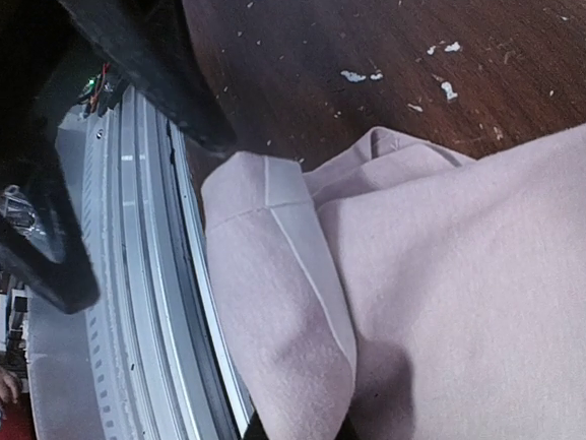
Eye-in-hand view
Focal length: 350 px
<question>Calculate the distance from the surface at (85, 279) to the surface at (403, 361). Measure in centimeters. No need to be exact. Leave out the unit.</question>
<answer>9</answer>
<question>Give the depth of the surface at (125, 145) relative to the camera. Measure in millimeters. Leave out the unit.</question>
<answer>246</answer>
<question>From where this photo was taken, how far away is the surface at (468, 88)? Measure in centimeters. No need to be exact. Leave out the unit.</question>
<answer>9</answer>
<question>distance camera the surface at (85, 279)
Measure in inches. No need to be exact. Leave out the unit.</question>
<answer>3</answer>
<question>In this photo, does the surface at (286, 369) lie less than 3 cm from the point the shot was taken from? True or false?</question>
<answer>False.</answer>
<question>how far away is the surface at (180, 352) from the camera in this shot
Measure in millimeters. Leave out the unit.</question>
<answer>153</answer>
